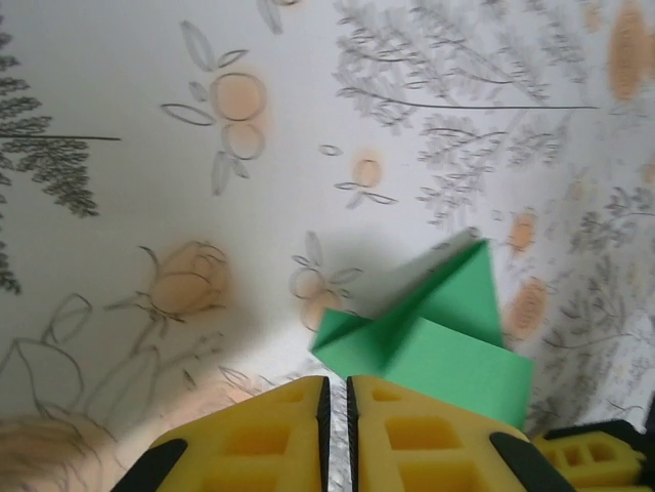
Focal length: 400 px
Which of these two is further from the camera: the surface at <357, 277>, the surface at <465, 243>? Answer: Probably the surface at <465, 243>.
Which of these two is further from the camera: the surface at <579, 368>, the surface at <106, 407>? Answer: Probably the surface at <579, 368>.
What's the distance to the surface at <4, 206> from the camera position in centimetres? Round it. Answer: 7 cm or so.
Find the depth of the surface at <147, 190>. I need it in centimetres. Round it. Answer: Its depth is about 9 cm.
Depth estimate for the surface at <22, 73>, please. I need it in centimetres. Round it. Answer: Roughly 7 cm.
How much distance lies between the surface at <357, 277> and the surface at <579, 368>, point to point in centimetres? Round it. Answer: That's roughly 18 cm.
